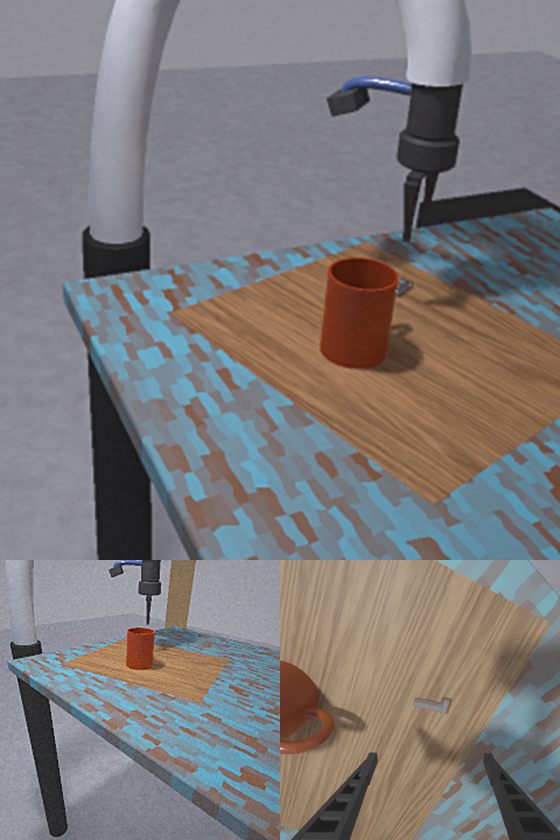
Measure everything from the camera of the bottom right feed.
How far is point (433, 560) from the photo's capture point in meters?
0.185

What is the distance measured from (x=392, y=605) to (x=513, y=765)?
23.0 centimetres

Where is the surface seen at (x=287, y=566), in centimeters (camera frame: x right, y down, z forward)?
(-11.5, -11.7, 19.5)

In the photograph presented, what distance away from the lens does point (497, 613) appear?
0.197 m

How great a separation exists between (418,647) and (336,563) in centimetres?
10.0

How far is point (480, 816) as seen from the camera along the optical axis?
0.299m

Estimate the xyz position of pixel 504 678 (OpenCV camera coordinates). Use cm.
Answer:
(8.9, -2.3, 22.0)

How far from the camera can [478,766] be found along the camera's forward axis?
26.6 centimetres

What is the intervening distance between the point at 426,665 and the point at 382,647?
0.047 meters

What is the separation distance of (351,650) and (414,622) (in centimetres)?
7.0

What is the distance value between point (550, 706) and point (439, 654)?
0.137 m

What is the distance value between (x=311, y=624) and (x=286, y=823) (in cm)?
29.0

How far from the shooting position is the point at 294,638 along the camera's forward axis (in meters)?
0.219

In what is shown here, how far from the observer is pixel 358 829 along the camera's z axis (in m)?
0.322

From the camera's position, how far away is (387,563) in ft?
0.617

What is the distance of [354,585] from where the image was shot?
0.646 ft

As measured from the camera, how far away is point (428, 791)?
0.286m

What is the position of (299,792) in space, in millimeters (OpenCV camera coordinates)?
(-162, 125, 299)
